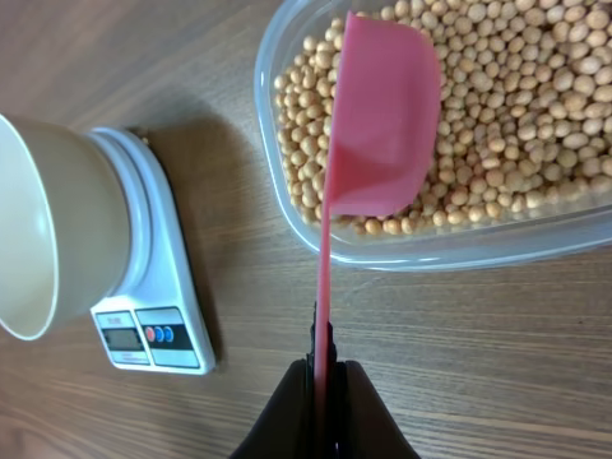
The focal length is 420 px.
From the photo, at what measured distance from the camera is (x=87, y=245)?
0.278 metres

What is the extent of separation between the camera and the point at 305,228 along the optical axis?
0.581ft

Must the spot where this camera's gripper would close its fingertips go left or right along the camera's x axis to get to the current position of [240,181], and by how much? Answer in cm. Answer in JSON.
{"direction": "left", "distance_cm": 5.1}

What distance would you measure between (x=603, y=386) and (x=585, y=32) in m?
0.153

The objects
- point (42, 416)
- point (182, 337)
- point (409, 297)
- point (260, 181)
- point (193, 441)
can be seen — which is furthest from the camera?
point (42, 416)

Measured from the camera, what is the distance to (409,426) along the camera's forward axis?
246 millimetres

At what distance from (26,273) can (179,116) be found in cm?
19.6

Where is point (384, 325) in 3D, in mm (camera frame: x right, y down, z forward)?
(47, 58, 246)

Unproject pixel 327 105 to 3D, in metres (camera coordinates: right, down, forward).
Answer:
(0.009, -0.053, 0.175)

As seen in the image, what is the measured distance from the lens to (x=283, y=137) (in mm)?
181

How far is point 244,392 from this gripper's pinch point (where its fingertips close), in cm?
26.3

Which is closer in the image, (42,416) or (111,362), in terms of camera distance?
(111,362)

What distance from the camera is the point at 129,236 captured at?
1.038ft

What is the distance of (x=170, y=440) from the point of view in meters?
0.412

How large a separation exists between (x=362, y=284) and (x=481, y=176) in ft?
0.370

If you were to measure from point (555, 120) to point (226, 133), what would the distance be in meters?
0.216

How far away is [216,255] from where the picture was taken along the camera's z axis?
1.075 ft

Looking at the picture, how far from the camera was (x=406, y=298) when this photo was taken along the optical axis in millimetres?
235

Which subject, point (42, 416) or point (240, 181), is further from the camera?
point (42, 416)

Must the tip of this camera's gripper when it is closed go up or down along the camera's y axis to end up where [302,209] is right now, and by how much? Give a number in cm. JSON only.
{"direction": "up", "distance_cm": 4.3}

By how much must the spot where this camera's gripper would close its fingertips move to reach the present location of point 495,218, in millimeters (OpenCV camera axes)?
(66, -39, 57)

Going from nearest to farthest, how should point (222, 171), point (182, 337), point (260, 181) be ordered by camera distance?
point (260, 181) → point (222, 171) → point (182, 337)

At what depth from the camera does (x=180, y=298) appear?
328 mm

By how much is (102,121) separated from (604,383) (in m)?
0.426

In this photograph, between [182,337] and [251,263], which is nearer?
[251,263]

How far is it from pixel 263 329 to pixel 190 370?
0.086 metres

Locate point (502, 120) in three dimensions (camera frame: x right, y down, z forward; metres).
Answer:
(0.078, -0.043, 0.159)
